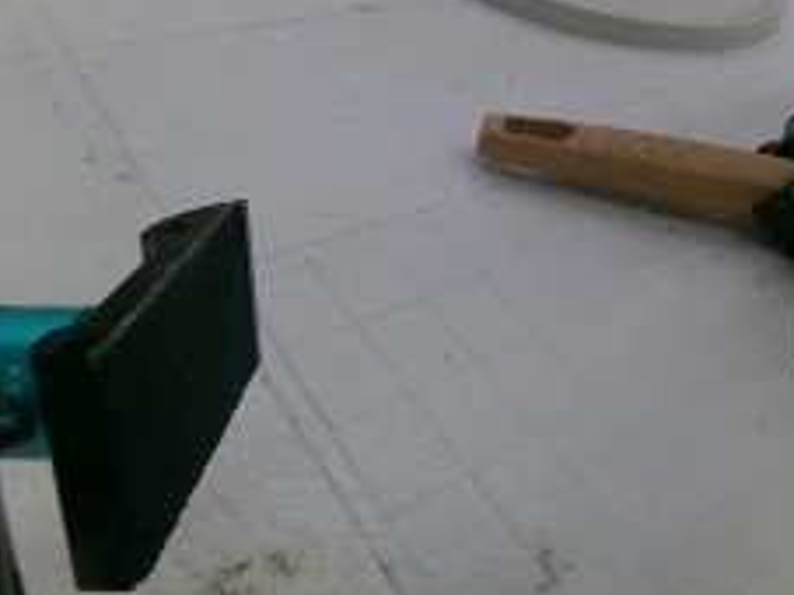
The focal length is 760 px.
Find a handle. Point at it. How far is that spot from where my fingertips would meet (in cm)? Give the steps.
Where the fingertips would meet: at (523, 264), depth ≈ 11.4 cm
Handle: at (690, 176), depth ≈ 24.4 cm
Forward = object depth - fingertip depth = 24.4 - 11.4 = 13.0 cm
Right of the fingertips ≈ 6.5 cm
Down from the fingertips ≈ -1.9 cm
Total distance = sqrt(forward^2 + right^2 + down^2) = sqrt(13.0^2 + 6.5^2 + (-1.9)^2) = 14.7 cm
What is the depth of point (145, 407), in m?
0.071
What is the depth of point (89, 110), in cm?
24.3
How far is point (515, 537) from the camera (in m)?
0.149
